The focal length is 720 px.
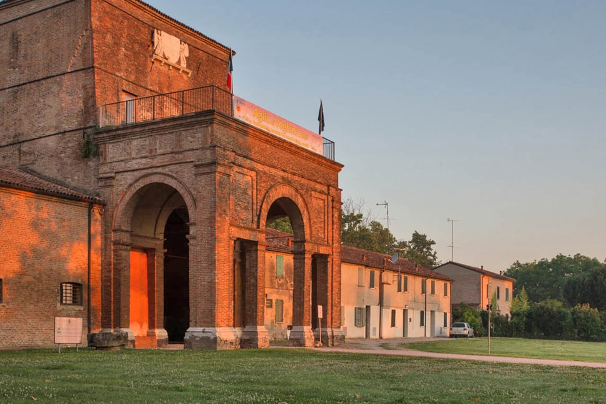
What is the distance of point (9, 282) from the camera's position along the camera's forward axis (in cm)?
2211

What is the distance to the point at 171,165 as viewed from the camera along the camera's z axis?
24.9 metres

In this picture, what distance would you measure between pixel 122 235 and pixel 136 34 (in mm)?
8556

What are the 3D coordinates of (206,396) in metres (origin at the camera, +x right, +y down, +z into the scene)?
(-1.53, 3.08, 11.41)

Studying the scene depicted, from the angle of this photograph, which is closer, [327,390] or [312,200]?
[327,390]

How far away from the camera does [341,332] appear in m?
31.1

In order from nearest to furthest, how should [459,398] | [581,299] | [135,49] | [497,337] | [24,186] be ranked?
[459,398]
[24,186]
[135,49]
[497,337]
[581,299]

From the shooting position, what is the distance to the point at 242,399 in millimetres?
11236

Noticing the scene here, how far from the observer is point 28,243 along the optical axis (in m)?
22.8

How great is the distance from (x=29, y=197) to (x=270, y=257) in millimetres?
17061

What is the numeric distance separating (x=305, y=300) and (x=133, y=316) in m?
6.71

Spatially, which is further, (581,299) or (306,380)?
(581,299)

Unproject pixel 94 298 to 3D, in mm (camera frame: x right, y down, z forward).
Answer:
(-7376, 3406, 25320)

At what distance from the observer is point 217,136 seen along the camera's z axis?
2426 cm

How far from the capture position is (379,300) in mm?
50119

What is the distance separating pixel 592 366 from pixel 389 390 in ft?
37.6

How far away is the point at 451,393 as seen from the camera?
1284cm

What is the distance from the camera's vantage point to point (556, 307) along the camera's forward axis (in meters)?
64.2

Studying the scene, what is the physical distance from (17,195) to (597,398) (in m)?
17.6

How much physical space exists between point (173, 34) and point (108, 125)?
6.48m

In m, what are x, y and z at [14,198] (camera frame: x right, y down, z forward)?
(-9.10, -0.10, 22.53)

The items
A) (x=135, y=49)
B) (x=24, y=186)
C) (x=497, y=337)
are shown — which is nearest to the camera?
(x=24, y=186)

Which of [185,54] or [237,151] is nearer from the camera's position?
[237,151]
